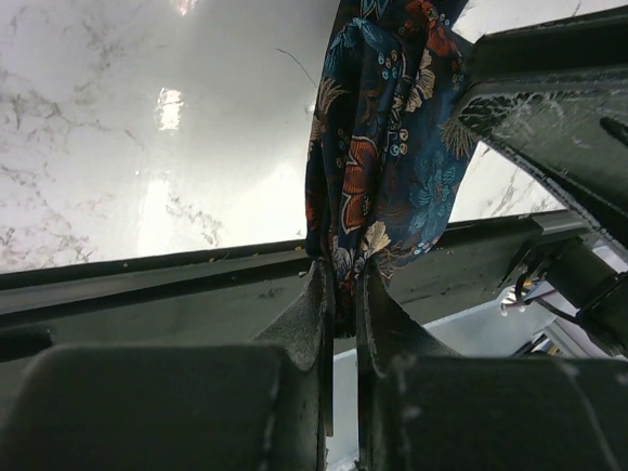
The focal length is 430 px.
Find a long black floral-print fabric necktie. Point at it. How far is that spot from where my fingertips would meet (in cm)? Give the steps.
Where the fingertips would meet: at (348, 266), depth ≈ 14.9 cm
Long black floral-print fabric necktie: at (388, 156), depth ≈ 12.0 cm
Ahead = object depth - fingertip depth = 12.0 - 14.9 = -2.9 cm
Right of the fingertips ≈ 1.2 cm
Down from the fingertips ≈ -3.5 cm
Distance = √(ahead² + right² + down²) = √((-2.9)² + 1.2² + (-3.5)²) = 4.7 cm
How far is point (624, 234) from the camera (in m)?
0.120
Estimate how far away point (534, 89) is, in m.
0.102
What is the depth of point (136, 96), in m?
0.145
